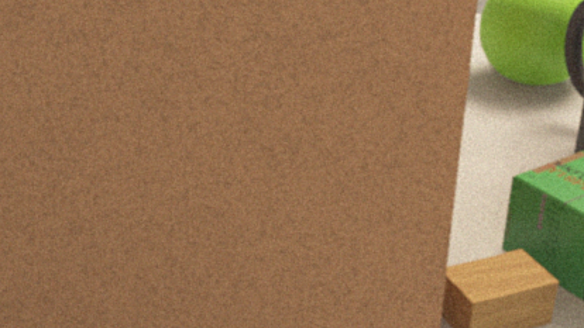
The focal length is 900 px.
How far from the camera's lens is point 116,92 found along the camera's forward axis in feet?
0.752

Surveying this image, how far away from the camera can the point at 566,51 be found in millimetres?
505

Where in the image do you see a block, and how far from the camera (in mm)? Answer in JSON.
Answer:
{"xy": [498, 296], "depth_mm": 332}

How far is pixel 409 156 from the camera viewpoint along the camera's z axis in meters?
0.224

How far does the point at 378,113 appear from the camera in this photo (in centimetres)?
22.0

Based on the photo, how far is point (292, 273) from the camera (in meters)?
0.246

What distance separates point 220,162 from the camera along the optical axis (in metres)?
0.234

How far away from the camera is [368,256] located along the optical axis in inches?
9.42

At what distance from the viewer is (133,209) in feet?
0.803
